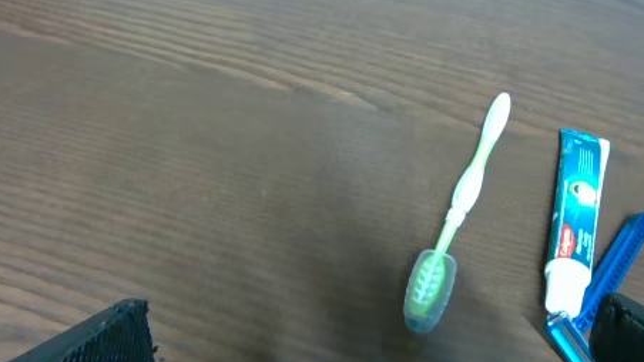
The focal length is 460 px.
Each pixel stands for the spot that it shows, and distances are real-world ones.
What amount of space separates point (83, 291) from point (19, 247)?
0.142ft

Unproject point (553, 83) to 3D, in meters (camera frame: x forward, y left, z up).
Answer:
(0.337, -0.178, 0.075)

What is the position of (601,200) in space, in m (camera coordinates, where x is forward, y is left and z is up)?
(0.271, -0.173, -0.012)

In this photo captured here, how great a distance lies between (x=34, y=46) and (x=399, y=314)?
0.305 meters

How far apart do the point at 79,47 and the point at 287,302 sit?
24.1 centimetres

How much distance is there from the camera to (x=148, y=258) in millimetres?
238

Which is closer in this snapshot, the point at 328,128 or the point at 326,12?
the point at 328,128

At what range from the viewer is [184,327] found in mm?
218

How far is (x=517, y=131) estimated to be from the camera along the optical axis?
0.304 metres

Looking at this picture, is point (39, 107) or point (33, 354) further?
point (39, 107)

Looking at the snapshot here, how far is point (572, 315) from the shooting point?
0.696 ft

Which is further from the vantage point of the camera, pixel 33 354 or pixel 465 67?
pixel 465 67

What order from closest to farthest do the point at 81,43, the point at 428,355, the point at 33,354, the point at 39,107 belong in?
the point at 33,354, the point at 428,355, the point at 39,107, the point at 81,43

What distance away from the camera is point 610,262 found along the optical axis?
0.234 meters

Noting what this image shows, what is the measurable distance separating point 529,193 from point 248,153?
0.563 ft

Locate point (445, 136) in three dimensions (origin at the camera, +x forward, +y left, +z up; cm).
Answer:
(29.8, -8.1, 2.9)

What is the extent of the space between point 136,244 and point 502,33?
0.320 m

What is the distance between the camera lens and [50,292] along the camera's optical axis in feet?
0.741

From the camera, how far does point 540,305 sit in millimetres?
229

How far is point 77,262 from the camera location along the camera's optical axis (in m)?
0.235

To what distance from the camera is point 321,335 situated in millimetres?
217

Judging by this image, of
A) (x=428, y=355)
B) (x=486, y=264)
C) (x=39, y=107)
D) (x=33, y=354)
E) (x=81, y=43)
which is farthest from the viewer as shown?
(x=81, y=43)

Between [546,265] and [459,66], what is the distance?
0.574 feet
